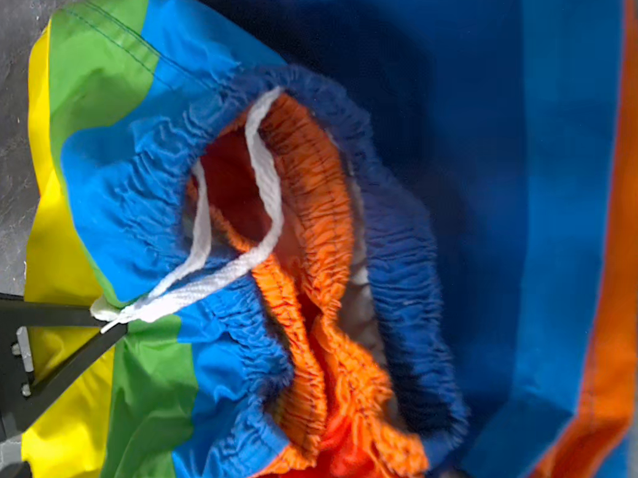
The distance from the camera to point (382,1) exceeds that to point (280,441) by 3.2 cm.
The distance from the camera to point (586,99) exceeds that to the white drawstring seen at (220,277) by 2.2 cm.
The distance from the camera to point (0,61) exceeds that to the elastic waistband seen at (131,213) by 19.4 cm.
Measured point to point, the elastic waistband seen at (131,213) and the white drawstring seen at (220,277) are 3.3 cm apart.
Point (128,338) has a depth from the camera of 16.6 cm.
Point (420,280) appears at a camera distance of 13.4 cm.
